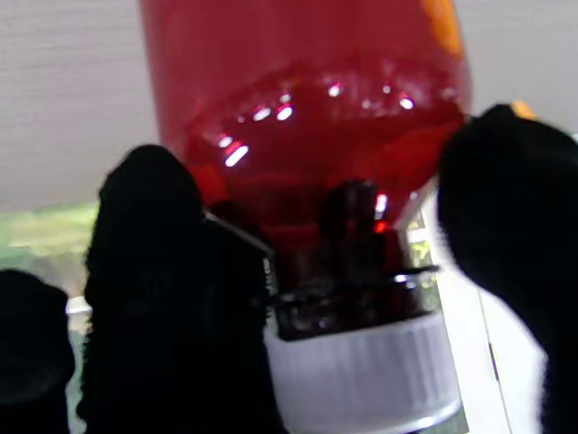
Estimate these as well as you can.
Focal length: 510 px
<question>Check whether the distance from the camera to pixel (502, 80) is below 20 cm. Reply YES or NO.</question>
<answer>NO</answer>
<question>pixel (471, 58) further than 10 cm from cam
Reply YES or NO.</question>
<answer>YES</answer>
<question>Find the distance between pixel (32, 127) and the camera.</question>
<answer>About 26.0 cm</answer>
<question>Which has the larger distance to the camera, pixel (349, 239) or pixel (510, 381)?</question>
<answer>Pixel (510, 381)</answer>
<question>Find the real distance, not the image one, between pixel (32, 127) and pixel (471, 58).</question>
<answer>About 25.1 cm</answer>
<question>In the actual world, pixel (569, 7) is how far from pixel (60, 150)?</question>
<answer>About 28.5 cm</answer>
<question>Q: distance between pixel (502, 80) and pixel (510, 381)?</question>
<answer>About 31.8 cm</answer>
